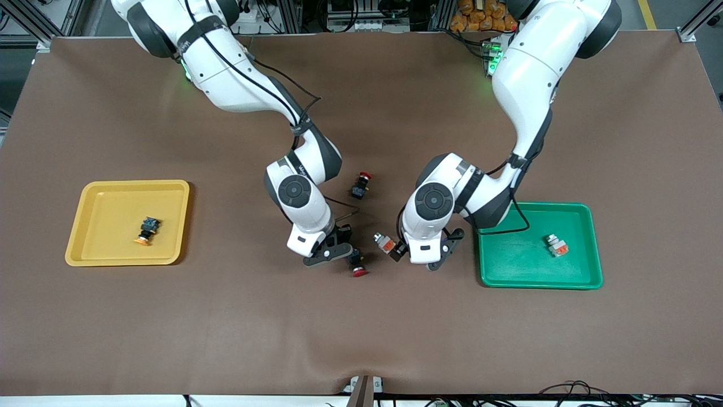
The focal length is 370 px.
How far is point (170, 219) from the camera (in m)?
1.12
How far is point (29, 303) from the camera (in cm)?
103.9
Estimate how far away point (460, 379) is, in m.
0.96
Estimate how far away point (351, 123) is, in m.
1.23
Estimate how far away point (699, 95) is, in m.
1.25
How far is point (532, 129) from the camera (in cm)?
66.4
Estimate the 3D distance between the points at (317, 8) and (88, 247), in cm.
194.9
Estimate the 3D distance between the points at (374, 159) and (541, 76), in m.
0.62
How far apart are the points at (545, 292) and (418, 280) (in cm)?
35.0
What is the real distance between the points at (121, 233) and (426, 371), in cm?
96.9
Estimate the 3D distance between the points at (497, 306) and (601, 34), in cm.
68.9
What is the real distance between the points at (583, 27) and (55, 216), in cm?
144.5
